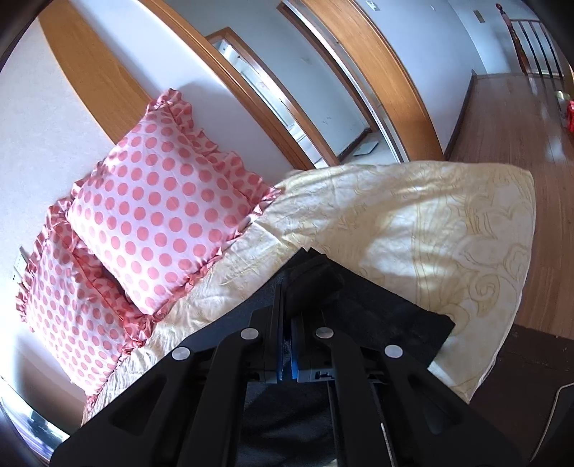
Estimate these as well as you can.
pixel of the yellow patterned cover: (430, 230)
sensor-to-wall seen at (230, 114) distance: 22.8 inches
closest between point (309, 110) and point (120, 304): point (120, 304)
